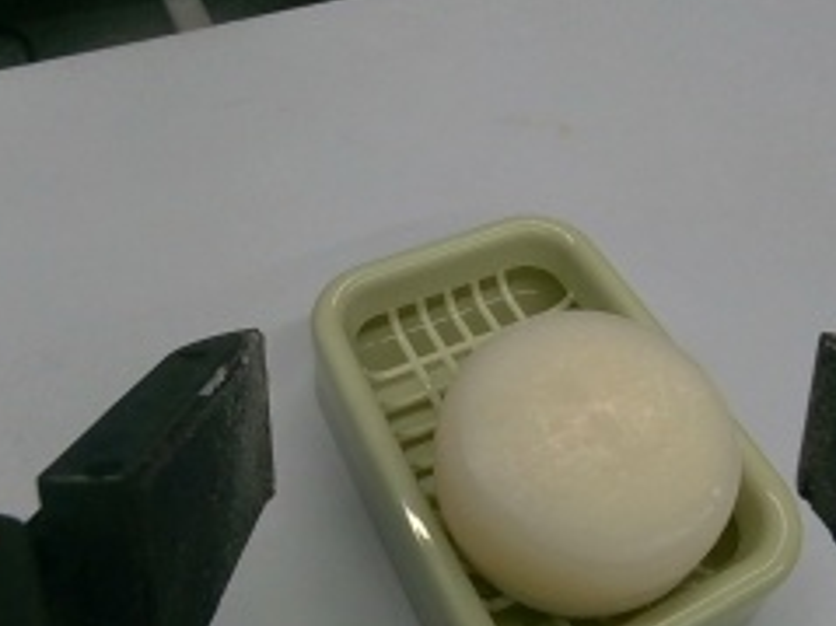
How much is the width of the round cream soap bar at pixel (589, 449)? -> 6.4 centimeters.
